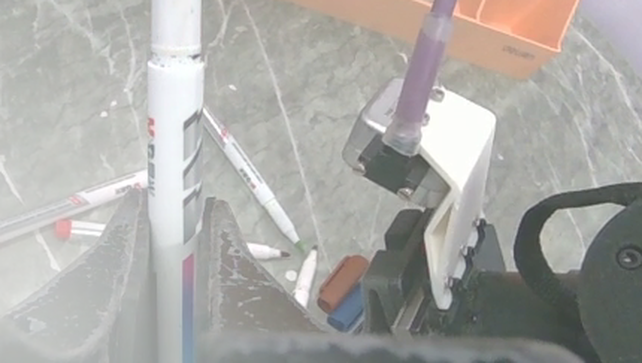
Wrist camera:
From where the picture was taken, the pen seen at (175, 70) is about 4.1 inches away.
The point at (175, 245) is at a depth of 4.4 inches.
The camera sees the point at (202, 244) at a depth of 4.3 inches.
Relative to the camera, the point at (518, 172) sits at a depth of 20.8 inches.
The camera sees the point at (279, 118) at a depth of 17.0 inches.
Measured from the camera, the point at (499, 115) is 21.6 inches away.
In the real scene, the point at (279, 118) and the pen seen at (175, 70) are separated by 13.0 inches, point to point.
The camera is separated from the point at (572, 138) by 23.0 inches.
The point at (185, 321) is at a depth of 3.1 inches.
